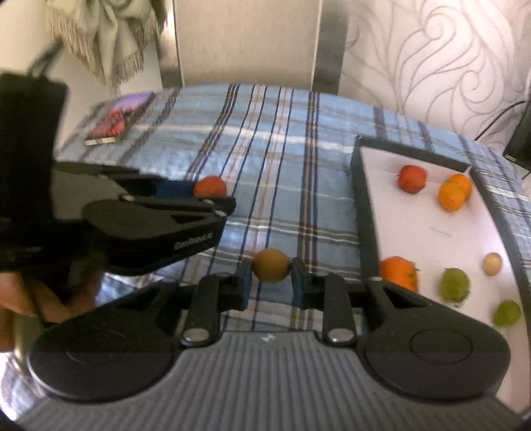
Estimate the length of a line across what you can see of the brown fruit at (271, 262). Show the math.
Real size ≈ 2.0 cm
Opposite edges: (271, 248), (271, 282)
Size in the image = 282 − 248 = 34 px
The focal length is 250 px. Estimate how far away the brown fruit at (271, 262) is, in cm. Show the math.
Distance = focal length × real size / size in the image = 250 × 2.0 / 34 = 14.7 cm
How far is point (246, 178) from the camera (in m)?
0.258
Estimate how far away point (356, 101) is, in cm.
36.0
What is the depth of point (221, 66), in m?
0.449
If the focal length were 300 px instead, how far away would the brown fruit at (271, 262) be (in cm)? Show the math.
Distance = focal length × real size / size in the image = 300 × 2.0 / 34 = 17.6 cm
